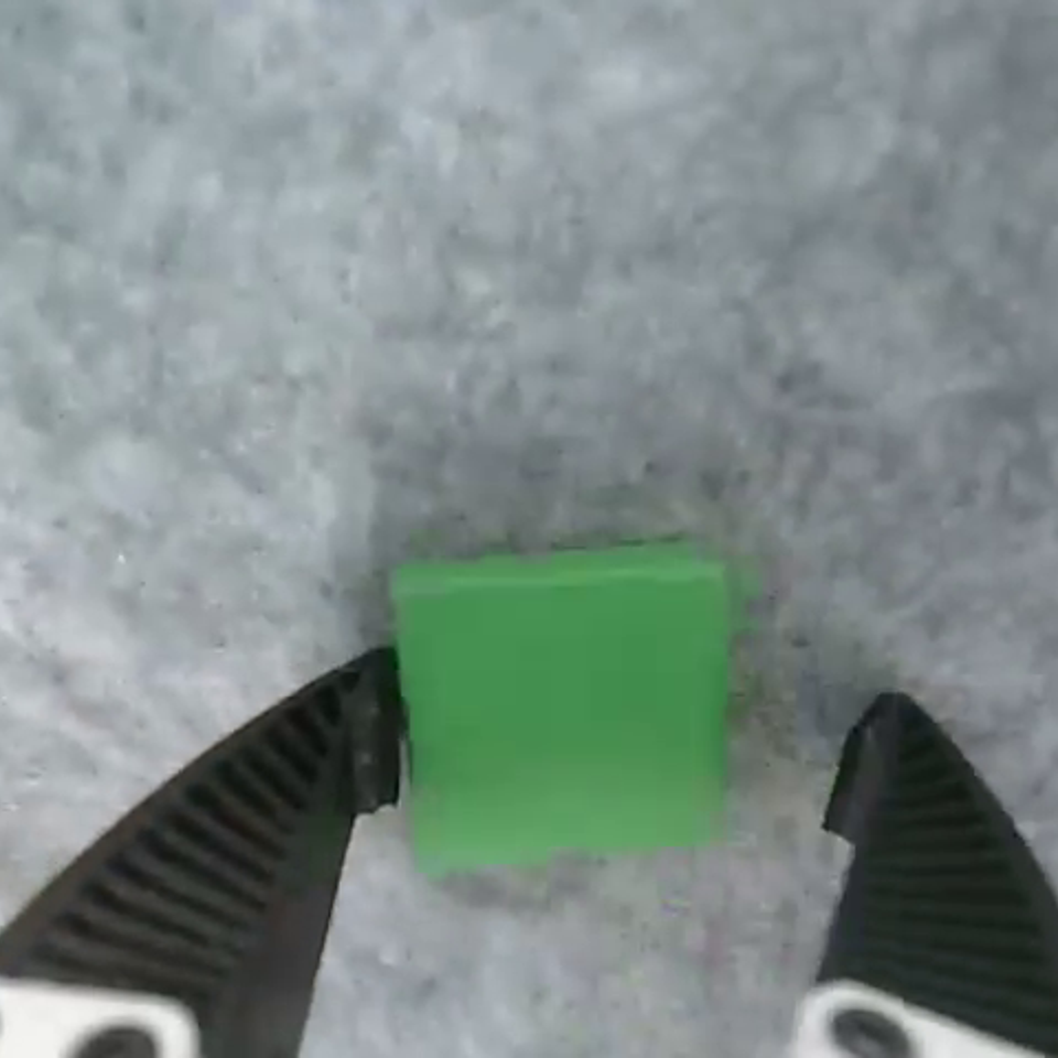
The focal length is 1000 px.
Query: I'm curious how wide the green square located at [560, 702] is. (Unit: cm) Digits only.
Result: 3.8
